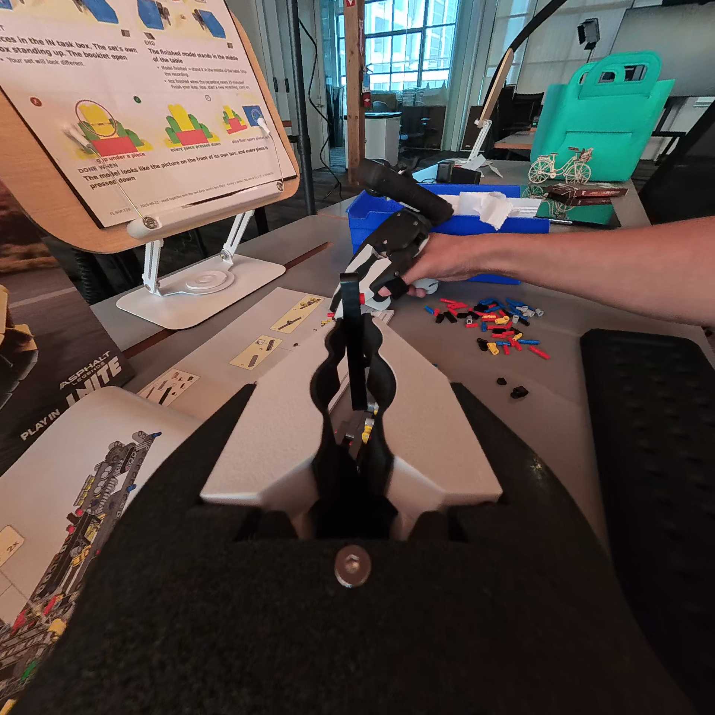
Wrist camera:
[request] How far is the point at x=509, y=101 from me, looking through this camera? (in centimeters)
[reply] 382.5 cm from the camera.
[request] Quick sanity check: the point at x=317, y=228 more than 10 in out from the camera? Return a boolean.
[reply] true
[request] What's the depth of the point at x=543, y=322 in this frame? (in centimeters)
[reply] It's about 39.3 cm away.
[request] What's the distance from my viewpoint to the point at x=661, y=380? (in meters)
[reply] About 0.275 m from the camera.
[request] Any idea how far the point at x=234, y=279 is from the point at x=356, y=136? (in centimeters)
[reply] They're about 443.3 cm apart.
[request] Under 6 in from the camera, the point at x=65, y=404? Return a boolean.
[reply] false
